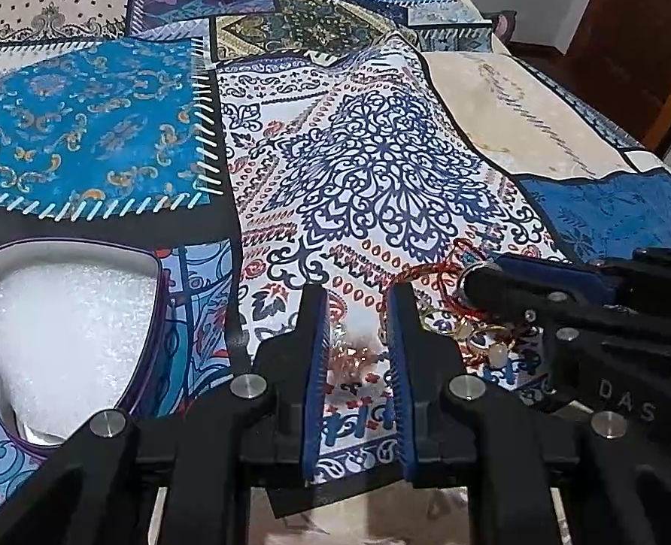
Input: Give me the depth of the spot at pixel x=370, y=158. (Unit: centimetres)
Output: 23.3
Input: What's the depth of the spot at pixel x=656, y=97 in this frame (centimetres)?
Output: 140.7
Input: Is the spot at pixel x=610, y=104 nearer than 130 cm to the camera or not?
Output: nope
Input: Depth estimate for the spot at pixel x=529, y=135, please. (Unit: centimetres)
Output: 32.9
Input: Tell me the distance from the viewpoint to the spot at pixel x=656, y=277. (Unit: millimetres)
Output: 152
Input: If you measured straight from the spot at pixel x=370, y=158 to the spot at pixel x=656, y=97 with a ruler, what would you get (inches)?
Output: 71.4
